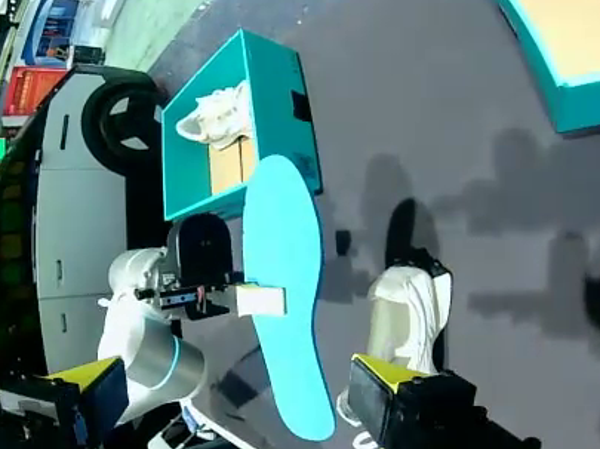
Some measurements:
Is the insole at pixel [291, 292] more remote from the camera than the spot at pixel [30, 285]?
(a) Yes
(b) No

b

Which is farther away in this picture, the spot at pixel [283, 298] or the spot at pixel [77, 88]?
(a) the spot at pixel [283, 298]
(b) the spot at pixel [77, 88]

b

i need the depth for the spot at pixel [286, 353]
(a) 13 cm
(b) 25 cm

b

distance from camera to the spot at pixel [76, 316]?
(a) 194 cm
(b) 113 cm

a

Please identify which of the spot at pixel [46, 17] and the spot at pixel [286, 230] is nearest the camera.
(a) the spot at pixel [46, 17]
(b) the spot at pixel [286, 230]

b

